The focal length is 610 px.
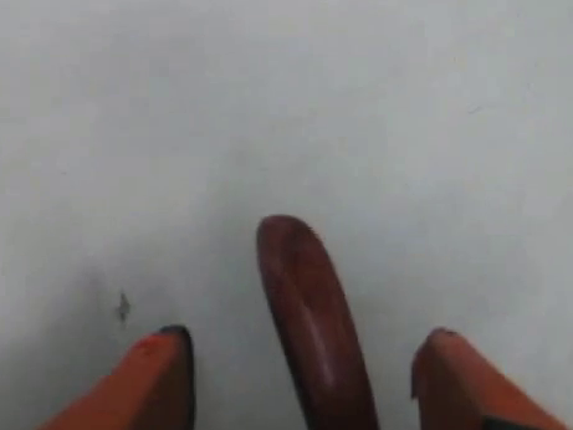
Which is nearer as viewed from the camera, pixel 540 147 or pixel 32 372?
pixel 32 372

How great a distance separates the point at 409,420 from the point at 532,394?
0.226 ft

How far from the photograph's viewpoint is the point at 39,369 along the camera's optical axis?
0.136 m

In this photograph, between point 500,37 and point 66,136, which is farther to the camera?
point 500,37

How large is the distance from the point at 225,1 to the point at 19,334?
0.344 feet

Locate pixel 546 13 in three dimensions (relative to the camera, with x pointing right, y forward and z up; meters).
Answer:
(0.120, 0.281, 0.094)

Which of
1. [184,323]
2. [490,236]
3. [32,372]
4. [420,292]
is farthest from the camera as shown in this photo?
[490,236]

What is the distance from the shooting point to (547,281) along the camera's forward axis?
0.253 meters

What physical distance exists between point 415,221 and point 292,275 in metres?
0.116

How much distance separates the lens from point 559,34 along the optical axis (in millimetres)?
286

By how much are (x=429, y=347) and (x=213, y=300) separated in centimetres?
6.7

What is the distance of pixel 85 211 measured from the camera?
14.6 centimetres

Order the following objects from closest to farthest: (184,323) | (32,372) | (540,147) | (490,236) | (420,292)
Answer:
(32,372), (184,323), (420,292), (490,236), (540,147)

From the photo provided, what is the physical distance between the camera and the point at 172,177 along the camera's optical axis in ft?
0.523

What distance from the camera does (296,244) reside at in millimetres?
108

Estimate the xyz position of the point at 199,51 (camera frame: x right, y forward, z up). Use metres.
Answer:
(-0.024, 0.169, 0.045)

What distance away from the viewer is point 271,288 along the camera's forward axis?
10.6 cm

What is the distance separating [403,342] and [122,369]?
12.3 centimetres

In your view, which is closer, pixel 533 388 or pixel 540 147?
pixel 533 388

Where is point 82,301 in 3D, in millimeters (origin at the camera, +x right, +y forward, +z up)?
(-47, 143, -20)

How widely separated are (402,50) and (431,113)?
26 millimetres

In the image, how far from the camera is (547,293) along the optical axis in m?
0.251

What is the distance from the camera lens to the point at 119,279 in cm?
14.8
